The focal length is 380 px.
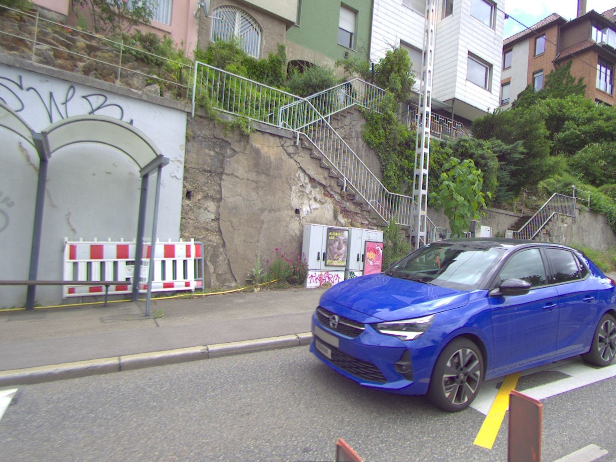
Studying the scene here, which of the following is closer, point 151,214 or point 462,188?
point 151,214

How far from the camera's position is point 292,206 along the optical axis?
9.20 metres

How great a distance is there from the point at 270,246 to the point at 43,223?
423cm

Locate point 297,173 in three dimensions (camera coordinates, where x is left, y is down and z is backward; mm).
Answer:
(259, -1373, -9402)

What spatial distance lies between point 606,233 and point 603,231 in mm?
329

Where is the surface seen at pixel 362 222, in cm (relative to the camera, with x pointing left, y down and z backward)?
(-151, -23, -1049)

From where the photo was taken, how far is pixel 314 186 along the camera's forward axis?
31.7ft

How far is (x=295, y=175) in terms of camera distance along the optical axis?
9311 mm

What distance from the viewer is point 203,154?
8043mm

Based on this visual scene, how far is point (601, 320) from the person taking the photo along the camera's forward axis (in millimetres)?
4309

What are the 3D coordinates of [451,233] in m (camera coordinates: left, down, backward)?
(-5.07, 0.10, -13.23)

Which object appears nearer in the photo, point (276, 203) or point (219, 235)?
point (219, 235)

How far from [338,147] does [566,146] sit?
20.0m

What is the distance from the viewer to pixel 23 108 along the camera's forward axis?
6476mm

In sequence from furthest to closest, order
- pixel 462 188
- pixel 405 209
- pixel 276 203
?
1. pixel 405 209
2. pixel 462 188
3. pixel 276 203

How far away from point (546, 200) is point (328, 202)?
48.0 feet

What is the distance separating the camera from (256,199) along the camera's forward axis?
867 cm

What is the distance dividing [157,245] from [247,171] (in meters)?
2.46

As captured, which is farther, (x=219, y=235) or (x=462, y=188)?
(x=462, y=188)

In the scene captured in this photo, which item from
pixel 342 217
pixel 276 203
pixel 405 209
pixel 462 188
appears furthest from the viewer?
pixel 405 209

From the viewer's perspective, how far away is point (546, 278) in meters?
4.44

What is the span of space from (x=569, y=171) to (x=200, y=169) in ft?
74.9

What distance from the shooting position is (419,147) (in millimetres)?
11015
